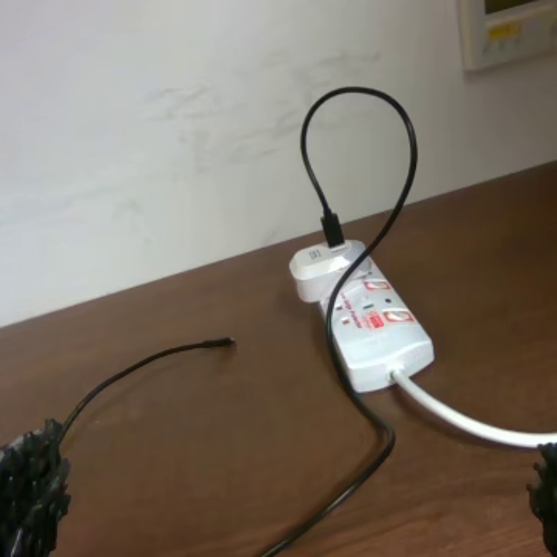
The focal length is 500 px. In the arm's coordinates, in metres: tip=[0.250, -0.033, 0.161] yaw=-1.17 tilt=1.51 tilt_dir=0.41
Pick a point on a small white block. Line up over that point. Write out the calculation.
Small white block: pixel (317, 268)
Going straight down, the gripper lands: below the picture
Error right in the picture ~ -0.020 m
Error up in the picture ~ 0.315 m
Picture right, in the arm's axes = (cos(yaw), sin(yaw)) = (cos(-1.17), sin(-1.17)) = (0.390, -0.921)
Picture up, in the arm's axes = (-sin(yaw), cos(yaw)) = (0.921, 0.390)
Move = error right * picture right + error up * picture up = -0.020 * (0.390, -0.921) + 0.315 * (0.921, 0.390) = (0.282, 0.141) m
Goal = tip + move = (0.250, -0.033) + (0.282, 0.141) = (0.532, 0.108) m
Distance to move = sqrt(0.282**2 + 0.141**2) = 0.315 m
Lined up already (within 0.02 m)? 0.315 >= 0.02, so no
